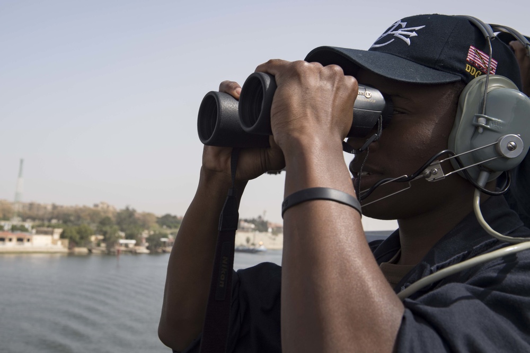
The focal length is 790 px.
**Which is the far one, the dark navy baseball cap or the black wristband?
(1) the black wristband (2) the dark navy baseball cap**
2

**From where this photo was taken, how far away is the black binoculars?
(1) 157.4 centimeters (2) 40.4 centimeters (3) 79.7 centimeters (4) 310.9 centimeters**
3

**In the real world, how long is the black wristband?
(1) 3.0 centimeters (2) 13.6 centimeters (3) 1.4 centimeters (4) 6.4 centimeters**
4

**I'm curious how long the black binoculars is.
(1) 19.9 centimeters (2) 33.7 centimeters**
1

